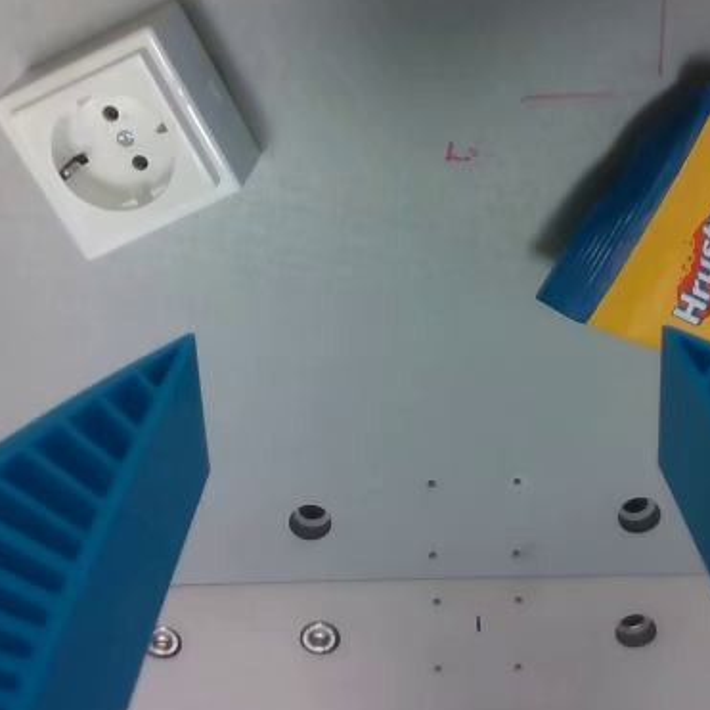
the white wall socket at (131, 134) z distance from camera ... 0.39 meters
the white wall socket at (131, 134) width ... 0.07 meters
